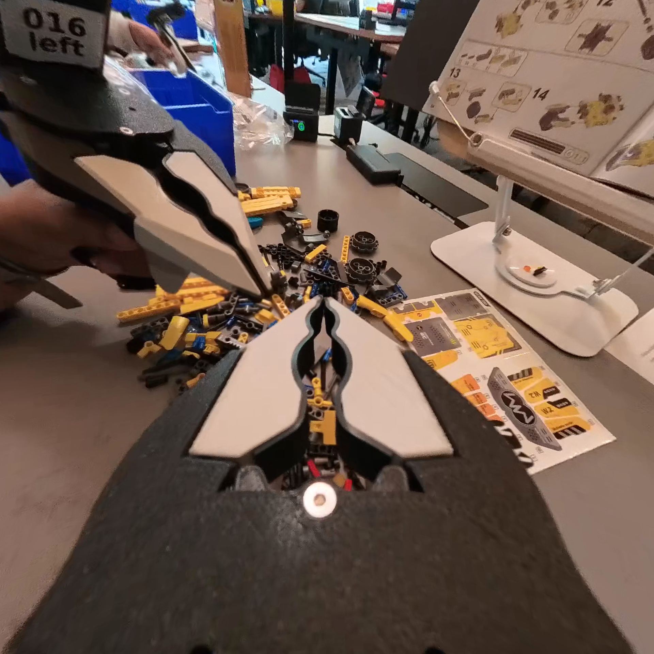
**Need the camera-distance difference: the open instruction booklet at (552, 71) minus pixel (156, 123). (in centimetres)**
6.8 centimetres more distance.

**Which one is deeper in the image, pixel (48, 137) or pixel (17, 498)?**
Pixel (17, 498) is farther.

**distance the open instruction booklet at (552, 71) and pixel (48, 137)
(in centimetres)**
Roughly 35.1 centimetres in a straight line.

